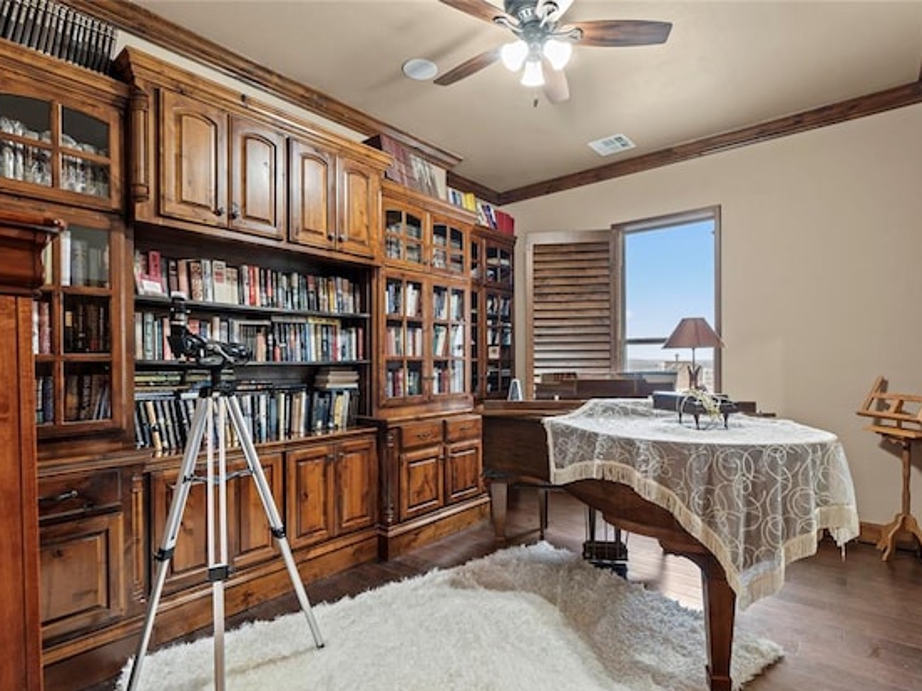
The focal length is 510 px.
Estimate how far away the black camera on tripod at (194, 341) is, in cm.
179.9
